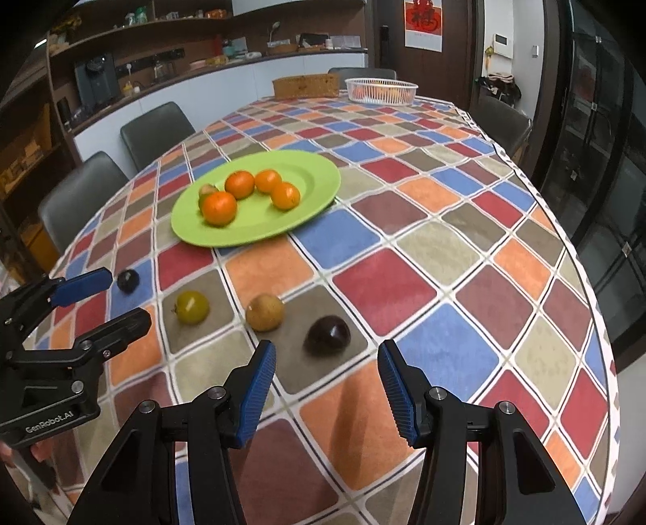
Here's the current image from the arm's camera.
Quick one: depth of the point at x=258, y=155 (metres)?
roughly 0.349 m
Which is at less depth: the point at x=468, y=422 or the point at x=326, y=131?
the point at x=468, y=422
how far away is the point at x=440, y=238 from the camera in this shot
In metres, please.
roughly 0.234 m
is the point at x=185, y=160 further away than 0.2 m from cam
yes
